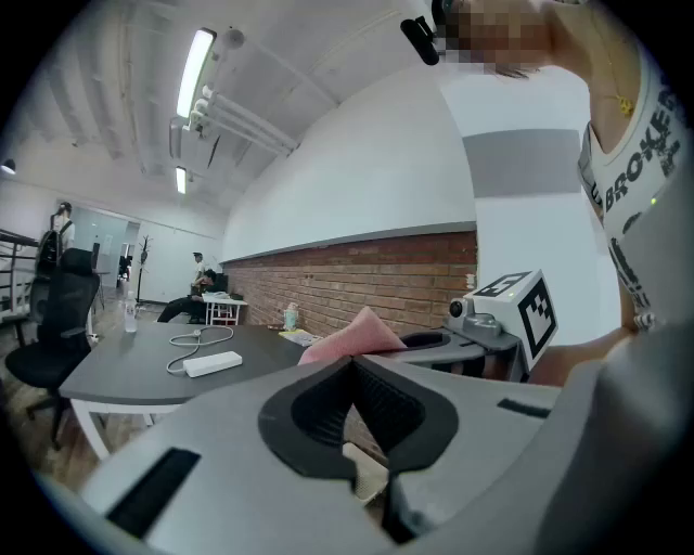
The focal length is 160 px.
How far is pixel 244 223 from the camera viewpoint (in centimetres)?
264.6

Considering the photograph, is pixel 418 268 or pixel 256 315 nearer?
pixel 418 268

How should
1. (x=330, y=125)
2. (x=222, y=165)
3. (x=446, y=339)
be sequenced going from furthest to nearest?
1. (x=222, y=165)
2. (x=330, y=125)
3. (x=446, y=339)

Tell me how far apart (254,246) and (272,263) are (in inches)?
18.32

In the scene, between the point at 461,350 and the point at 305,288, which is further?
the point at 305,288

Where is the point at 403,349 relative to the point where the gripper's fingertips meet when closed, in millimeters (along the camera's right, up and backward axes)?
(39, -10, -18)

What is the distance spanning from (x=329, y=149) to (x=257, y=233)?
1416 mm

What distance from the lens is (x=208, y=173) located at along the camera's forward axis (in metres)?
2.697

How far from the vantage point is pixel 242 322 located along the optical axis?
2.341m

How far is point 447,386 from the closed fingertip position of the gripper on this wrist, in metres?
0.063

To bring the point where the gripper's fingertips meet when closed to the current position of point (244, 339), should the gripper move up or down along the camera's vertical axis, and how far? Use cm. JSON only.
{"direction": "down", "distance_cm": 33.9}

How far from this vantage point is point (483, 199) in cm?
47.1

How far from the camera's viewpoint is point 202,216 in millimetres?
3883

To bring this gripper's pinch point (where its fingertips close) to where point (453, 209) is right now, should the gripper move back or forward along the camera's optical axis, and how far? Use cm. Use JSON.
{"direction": "forward", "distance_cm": 47.9}

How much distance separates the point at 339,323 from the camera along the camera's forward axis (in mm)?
1055

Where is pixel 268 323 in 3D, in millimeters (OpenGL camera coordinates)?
(-910, -553, -1715)

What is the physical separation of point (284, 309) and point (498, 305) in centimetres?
162.9

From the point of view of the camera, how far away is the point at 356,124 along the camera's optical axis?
3.617ft

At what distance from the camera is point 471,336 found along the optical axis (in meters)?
0.123

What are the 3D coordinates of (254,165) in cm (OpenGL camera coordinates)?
(-181.5, 211.9, -255.9)

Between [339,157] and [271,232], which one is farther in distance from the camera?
[271,232]

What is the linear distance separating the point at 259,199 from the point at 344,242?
2095 millimetres

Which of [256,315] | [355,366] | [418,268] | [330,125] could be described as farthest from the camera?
[256,315]

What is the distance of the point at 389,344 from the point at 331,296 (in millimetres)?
1033

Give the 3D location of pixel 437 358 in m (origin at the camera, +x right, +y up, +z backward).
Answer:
(0.066, -0.062, -0.105)

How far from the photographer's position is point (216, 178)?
289.4 centimetres

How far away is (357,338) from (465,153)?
36.60 inches
